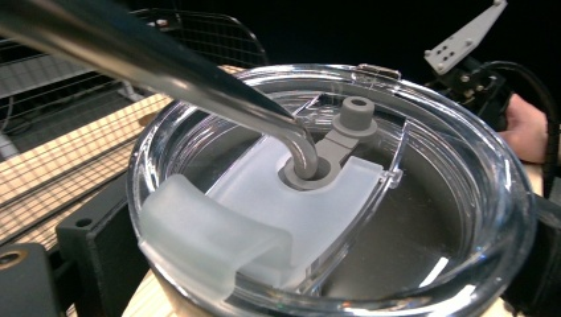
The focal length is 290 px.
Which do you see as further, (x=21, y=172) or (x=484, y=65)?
(x=21, y=172)

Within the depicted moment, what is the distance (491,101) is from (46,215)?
496 millimetres

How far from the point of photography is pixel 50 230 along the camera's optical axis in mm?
297

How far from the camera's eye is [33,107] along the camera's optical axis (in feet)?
6.172

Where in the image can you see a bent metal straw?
(164, 73)

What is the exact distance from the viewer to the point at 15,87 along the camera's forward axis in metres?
1.633

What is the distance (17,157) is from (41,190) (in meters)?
0.111

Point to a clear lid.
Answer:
(424,198)

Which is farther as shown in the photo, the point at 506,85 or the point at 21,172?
the point at 21,172

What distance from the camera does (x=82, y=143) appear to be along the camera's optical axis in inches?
16.73

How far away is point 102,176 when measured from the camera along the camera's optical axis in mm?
363

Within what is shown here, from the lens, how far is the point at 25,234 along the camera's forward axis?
293 mm

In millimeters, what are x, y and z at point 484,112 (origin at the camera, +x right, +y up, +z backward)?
(217, 47, -299)

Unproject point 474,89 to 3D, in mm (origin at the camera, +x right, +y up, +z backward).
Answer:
(212, 75, -309)

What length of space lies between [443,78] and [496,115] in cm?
6.7

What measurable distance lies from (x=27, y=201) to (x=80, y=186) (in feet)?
0.178

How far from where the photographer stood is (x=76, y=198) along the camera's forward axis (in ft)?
1.091

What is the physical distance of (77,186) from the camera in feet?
1.142
